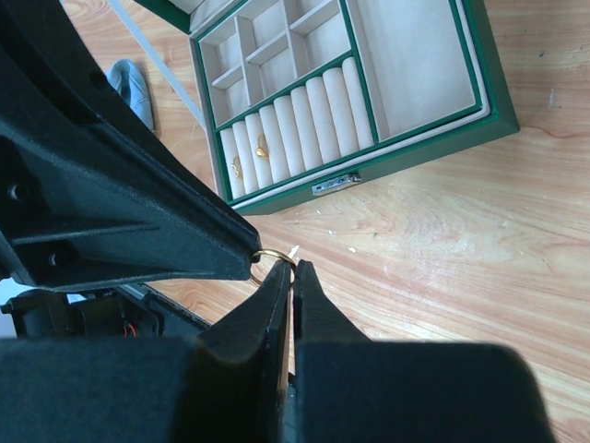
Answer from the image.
the point at <493, 288> distance from lens (centimetres): 26.4
proximity winner the point at <519, 39> vs the point at <306, 316>: point at <306, 316>
the point at <93, 27> z-depth (centimetres): 60.2
the point at <543, 62> camera distance (centimetres): 23.9
straight-line distance the point at <414, 114> to the point at <306, 316> (centimetres): 19.6
depth reading for the point at <414, 114> (centimetres): 24.9
the point at <510, 92> depth estimate (centimetres): 25.1
